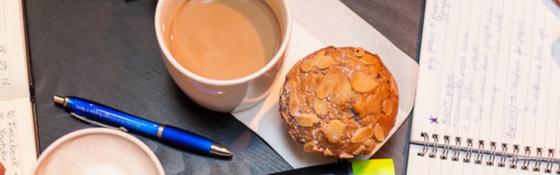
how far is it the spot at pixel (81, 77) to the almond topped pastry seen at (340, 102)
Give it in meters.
0.202

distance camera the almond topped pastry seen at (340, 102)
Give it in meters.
0.680

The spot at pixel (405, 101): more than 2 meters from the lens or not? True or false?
False.

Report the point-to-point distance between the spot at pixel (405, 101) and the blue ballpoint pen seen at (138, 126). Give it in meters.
0.200

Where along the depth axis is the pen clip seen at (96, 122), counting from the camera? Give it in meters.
0.735

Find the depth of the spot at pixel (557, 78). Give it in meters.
0.751

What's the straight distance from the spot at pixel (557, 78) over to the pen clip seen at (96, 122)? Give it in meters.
0.351

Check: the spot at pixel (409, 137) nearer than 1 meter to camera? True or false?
True.

